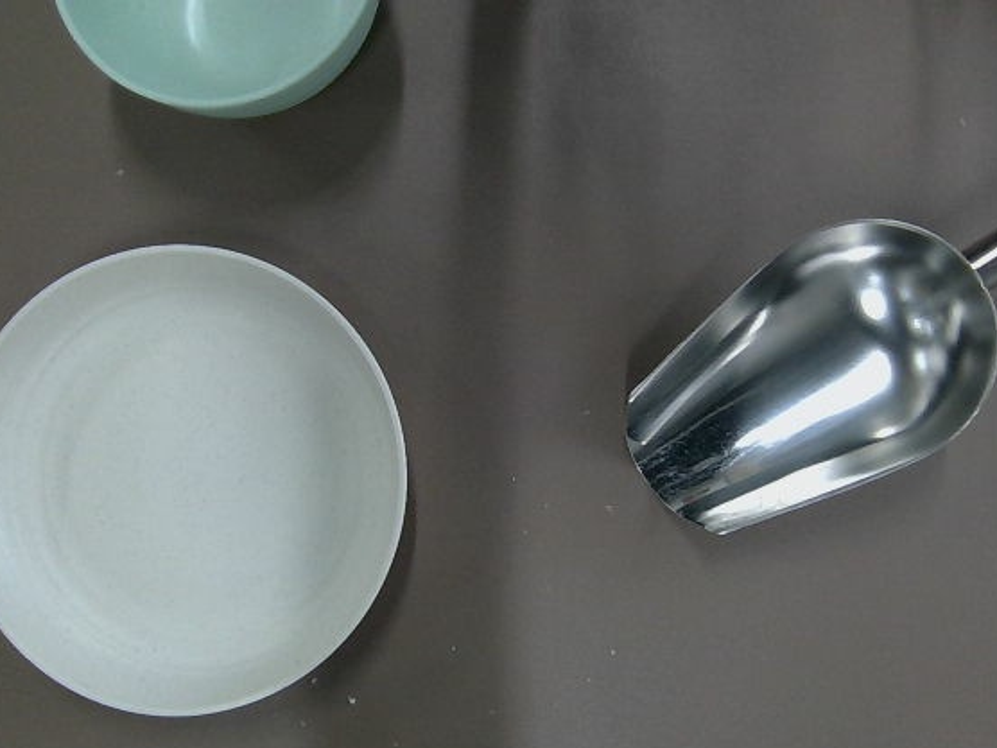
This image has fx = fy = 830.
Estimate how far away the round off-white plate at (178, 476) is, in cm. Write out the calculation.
True size ≈ 20.1 cm
Edge pixels: (182, 246), (182, 716)
Size in pixels = 716 − 246 = 470 px
Distance from the camera = focal length × true size / size in pixels = 830 × 20.1 / 470 = 35.5 cm
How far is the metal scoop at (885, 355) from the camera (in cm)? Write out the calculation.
True size ≈ 9.5 cm
Edge pixels: (836, 226), (924, 458)
Size in pixels = √((924 − 836)² + (458 − 226)²) = 248 px
Distance from the camera = focal length × true size / size in pixels = 830 × 9.5 / 248 = 31.8 cm
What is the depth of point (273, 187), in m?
0.375
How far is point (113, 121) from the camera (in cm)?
38.0
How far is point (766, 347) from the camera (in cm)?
33.8
